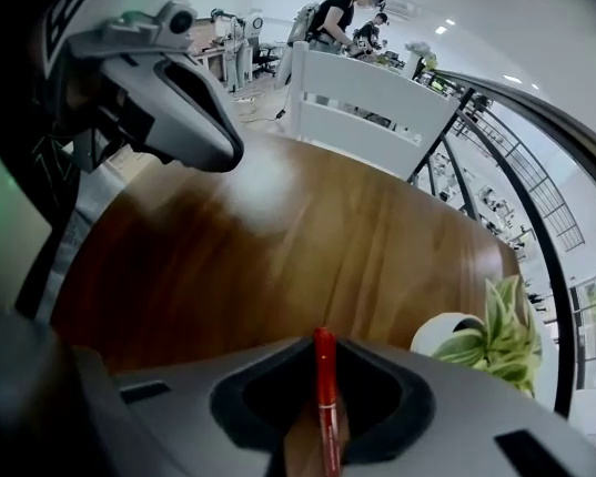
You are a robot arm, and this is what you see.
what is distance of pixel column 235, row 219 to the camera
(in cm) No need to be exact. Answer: ~15 cm
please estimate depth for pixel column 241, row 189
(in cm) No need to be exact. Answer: ~17 cm
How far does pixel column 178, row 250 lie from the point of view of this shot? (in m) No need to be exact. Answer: ~0.13 m
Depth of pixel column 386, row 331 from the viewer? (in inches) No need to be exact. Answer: ~4 in
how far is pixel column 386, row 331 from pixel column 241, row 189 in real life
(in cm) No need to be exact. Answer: ~18 cm
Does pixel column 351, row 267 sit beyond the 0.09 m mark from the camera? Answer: Yep
